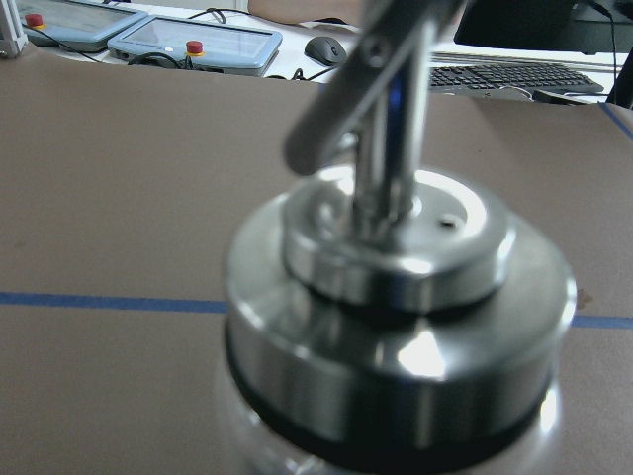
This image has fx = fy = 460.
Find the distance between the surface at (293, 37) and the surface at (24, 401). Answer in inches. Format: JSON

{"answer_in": 38.9}

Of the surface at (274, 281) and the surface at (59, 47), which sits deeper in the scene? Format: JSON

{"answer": "surface at (59, 47)"}

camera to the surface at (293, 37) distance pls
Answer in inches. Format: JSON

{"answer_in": 41.5}

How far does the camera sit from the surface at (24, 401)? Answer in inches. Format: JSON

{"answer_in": 9.3}

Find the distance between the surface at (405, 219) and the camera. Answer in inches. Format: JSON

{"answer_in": 5.9}

